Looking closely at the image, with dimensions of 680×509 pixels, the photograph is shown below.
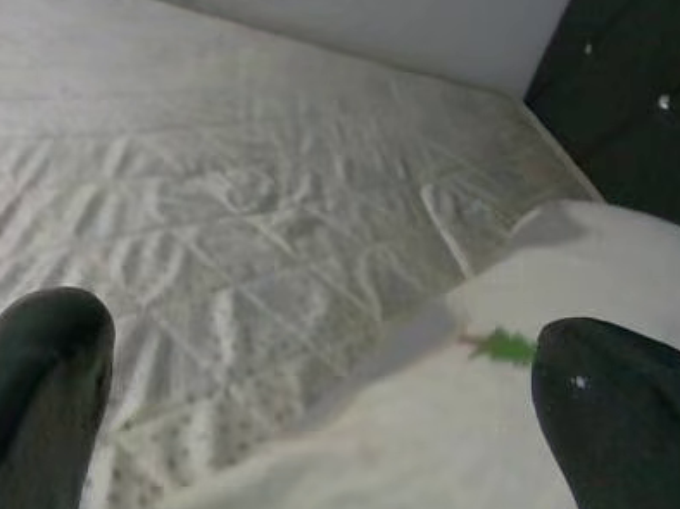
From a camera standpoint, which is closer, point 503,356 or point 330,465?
point 330,465

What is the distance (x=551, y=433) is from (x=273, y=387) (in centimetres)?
44.8

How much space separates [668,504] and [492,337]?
0.363 m

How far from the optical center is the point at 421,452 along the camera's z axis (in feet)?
1.179

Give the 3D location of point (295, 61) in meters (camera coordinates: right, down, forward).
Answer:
(-0.077, -0.333, 1.237)

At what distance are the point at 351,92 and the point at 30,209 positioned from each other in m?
0.685

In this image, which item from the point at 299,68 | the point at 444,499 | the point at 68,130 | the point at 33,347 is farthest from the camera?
the point at 299,68

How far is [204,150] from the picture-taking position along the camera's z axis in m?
0.838

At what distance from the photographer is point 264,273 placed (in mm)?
665

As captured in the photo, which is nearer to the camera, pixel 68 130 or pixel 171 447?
pixel 171 447

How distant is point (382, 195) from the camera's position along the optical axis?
0.897 m

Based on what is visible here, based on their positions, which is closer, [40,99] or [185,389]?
[185,389]

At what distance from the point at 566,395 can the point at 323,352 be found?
19.91 inches

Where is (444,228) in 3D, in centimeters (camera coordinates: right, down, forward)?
(12.7, -3.0, 87.8)

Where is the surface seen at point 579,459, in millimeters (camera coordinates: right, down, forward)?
(31, 27, 93)

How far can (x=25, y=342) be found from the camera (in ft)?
0.255

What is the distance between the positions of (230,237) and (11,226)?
8.08 inches

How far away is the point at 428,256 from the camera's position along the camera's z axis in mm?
807

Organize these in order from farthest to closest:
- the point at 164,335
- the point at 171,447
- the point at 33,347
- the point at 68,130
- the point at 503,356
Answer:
the point at 68,130 → the point at 164,335 → the point at 171,447 → the point at 503,356 → the point at 33,347

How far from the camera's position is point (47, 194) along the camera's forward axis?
654 mm

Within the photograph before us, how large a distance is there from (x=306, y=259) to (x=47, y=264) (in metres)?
0.253

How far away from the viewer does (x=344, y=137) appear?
1.018 meters

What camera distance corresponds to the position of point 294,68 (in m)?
1.210
